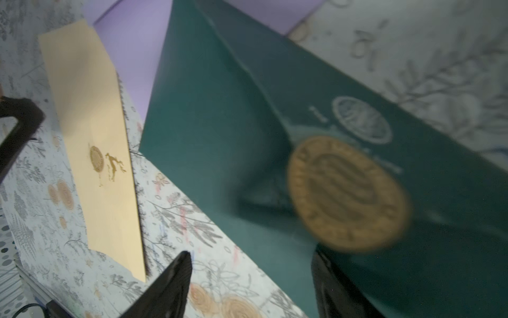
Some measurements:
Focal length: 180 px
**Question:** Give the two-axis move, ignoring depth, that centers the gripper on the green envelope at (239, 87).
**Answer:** Left 0.7 cm and up 7.7 cm.

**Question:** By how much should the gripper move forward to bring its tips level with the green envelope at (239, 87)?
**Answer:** 3.6 cm.

